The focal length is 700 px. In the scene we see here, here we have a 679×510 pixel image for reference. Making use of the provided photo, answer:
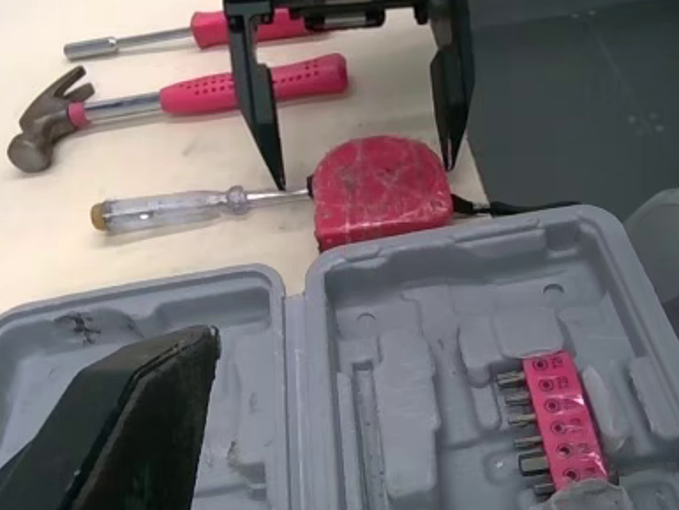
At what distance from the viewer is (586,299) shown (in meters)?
0.25

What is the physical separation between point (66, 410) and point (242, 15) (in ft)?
0.81

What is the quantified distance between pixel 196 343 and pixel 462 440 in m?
0.14

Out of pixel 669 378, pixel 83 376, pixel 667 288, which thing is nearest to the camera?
pixel 83 376

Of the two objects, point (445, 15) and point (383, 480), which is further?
point (445, 15)

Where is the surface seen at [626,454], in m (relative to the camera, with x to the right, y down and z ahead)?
(0.086, 0.059, 0.197)

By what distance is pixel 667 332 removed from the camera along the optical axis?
21.2cm

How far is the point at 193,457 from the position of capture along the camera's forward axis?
0.09 metres

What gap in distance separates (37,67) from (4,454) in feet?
0.95

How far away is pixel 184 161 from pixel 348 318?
0.485 ft

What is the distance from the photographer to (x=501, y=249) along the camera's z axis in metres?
0.26

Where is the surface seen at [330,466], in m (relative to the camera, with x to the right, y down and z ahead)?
(-0.002, 0.063, 0.204)

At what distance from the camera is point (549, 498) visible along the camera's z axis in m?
0.20

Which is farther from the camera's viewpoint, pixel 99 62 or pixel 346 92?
pixel 99 62

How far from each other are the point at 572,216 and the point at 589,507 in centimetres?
11.2

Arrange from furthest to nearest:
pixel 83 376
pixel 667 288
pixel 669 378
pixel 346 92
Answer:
pixel 346 92, pixel 667 288, pixel 669 378, pixel 83 376

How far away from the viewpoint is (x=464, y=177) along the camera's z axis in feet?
1.03

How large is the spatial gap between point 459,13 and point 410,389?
16.3cm

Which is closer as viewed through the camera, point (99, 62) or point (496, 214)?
point (496, 214)

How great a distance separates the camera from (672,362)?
20.4 centimetres

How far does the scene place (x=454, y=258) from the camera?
26.1 cm

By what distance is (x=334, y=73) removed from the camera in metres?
0.37

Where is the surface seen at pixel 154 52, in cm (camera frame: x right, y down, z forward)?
(-11.4, -12.6, 44.6)
